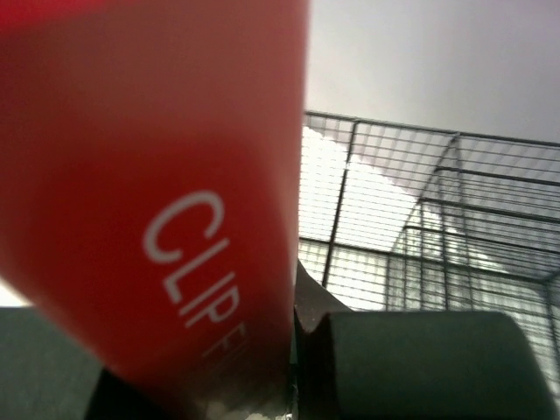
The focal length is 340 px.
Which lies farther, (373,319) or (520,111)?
(520,111)

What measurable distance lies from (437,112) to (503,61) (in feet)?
0.327

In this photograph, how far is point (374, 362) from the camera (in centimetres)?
3.1

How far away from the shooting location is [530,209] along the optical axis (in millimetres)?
419

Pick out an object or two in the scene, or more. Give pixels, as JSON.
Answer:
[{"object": "rack", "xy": [420, 237]}]

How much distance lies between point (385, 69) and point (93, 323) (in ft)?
1.680

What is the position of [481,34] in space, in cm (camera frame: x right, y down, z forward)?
(21.1, -18.9, 35.4)

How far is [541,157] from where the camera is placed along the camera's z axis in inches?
14.78

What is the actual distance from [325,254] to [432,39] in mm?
310

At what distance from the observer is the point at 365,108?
1.757ft

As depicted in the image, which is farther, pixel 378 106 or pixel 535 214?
pixel 378 106

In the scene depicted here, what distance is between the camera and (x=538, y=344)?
0.439 meters

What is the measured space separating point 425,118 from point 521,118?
11.7 cm

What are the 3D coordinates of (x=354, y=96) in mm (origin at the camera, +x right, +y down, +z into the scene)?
(118, -187, 541)

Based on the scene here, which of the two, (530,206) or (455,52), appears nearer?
(455,52)

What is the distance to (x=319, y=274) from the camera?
49.9cm

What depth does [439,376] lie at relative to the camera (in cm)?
3.0

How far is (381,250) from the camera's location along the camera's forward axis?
51.5 cm
